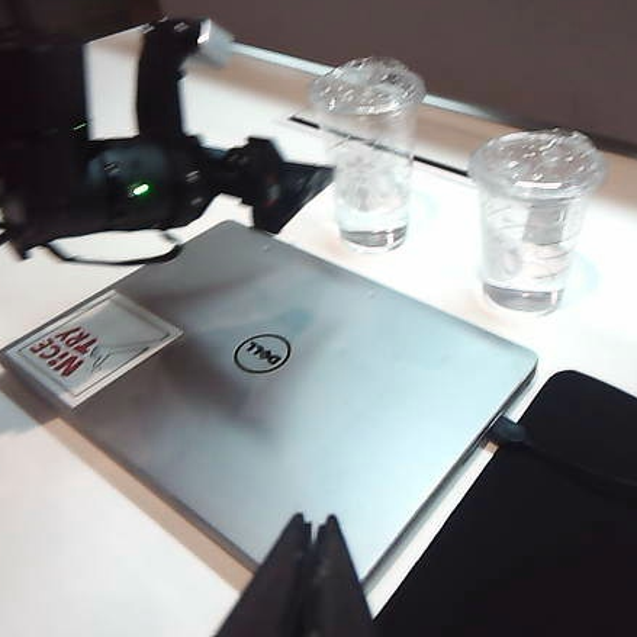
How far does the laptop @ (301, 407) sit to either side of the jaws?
About 4.8 centimetres left, I think.
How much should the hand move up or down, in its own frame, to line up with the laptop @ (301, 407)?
It's 20.9 centimetres down.
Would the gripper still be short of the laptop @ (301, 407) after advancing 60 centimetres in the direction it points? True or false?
False.
